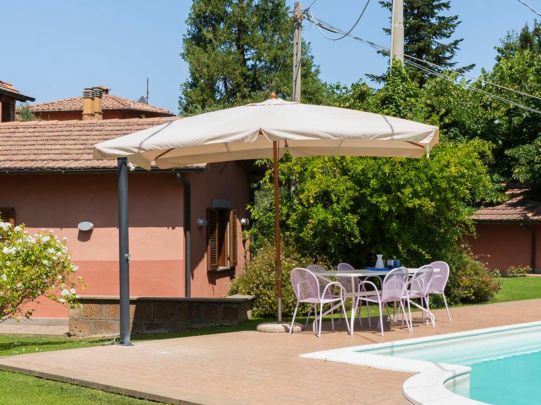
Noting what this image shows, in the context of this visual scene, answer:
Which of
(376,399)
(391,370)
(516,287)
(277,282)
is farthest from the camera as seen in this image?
(516,287)

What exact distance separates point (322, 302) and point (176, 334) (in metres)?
2.50

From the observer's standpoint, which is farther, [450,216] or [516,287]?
[516,287]

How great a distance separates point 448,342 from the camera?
1227 cm

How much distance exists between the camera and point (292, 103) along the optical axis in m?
11.7

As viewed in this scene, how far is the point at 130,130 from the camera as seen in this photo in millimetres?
19042

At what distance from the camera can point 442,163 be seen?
16904 millimetres

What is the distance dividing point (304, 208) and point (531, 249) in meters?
18.8

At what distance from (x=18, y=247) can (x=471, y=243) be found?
25757mm

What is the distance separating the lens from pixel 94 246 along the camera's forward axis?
18.0m

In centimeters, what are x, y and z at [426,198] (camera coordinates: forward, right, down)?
(1653, 297, -7)

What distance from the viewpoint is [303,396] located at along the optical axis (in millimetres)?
7790

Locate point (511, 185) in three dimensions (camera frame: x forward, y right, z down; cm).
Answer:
(3655, 1013, -71)

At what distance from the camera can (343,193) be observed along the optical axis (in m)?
16.5

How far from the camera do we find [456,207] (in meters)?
17.6

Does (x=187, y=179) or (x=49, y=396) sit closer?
(x=49, y=396)

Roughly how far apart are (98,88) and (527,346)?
55.2ft

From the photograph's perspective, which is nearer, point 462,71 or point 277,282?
point 277,282

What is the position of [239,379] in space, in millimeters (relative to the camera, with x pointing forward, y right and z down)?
(8594, -314, 1791)

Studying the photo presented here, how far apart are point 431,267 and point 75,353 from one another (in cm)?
570

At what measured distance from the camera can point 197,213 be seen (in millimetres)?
18243

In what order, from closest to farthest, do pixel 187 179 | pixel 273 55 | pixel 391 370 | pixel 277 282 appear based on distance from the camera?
pixel 391 370
pixel 277 282
pixel 187 179
pixel 273 55

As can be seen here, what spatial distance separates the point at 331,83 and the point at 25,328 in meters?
37.5
